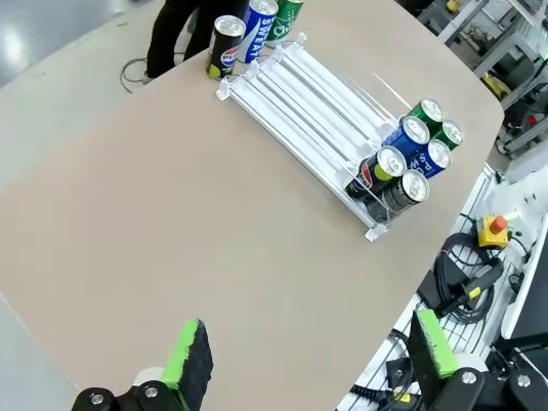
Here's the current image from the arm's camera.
Report the point-to-point distance between the surface at (162, 119) and the surface at (398, 108). No need to be exact.
Answer: about 502 millimeters
Report the point-to-point distance between the surface at (151, 196) and the surface at (91, 286). No need to be exact.
Answer: about 161 millimeters
Report the point-to-point distance between the surface at (232, 27) and the surface at (15, 173). No need to be exact.
Answer: about 1260 millimeters
The surface at (151, 196) — depth? No need to be exact.
Answer: about 541 millimeters
From where the camera is, is the surface at (398, 108) the more distant one compared to the surface at (91, 286)? (Y/N)
Answer: Y
